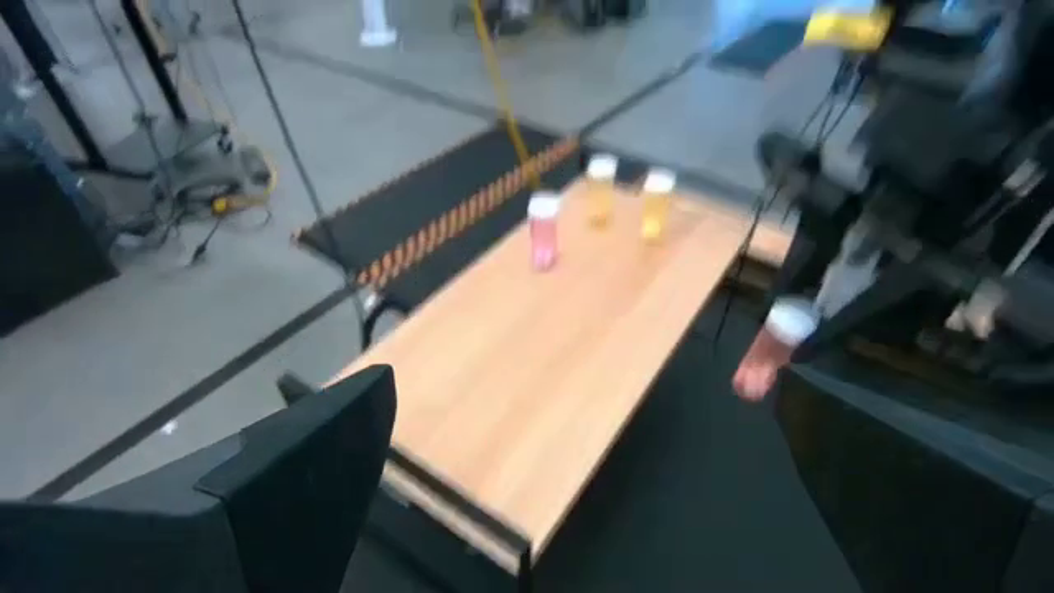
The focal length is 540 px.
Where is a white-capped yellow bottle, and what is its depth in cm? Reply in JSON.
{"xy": [661, 180], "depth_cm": 49.2}
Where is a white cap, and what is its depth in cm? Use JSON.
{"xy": [792, 320], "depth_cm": 29.7}
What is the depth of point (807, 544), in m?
0.447
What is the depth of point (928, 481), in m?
0.069
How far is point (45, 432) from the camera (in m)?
1.562
